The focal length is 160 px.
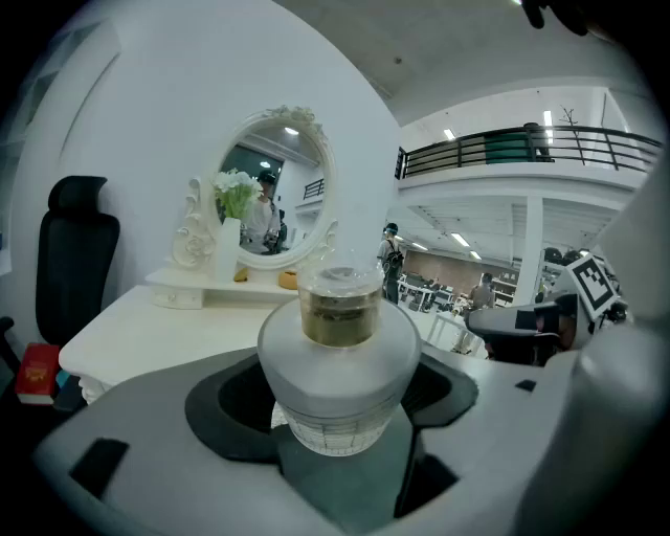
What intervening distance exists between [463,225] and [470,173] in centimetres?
208.5

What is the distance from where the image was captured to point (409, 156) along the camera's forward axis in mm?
2856

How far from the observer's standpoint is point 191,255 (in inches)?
16.84

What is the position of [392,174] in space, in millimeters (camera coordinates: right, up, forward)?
(372, 620, 923)

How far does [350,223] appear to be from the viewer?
80.2 centimetres

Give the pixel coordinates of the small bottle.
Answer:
[337, 361]

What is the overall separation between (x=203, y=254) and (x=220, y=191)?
0.232 metres

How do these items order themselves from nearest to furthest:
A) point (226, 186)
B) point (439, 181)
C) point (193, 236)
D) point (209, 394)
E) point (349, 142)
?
point (209, 394)
point (226, 186)
point (193, 236)
point (349, 142)
point (439, 181)

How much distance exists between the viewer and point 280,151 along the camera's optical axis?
0.558m

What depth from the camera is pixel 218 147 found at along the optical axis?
1.273 feet

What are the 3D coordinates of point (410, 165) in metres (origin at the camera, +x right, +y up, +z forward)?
(1.590, 2.165, 2.822)

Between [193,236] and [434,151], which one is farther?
[434,151]

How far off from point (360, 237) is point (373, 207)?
198 millimetres

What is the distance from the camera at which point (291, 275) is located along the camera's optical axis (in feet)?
1.893

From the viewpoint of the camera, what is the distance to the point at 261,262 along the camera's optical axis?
57.6 centimetres

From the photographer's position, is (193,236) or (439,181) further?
(439,181)

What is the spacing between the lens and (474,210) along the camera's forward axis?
2.408m

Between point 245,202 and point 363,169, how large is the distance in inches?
25.41
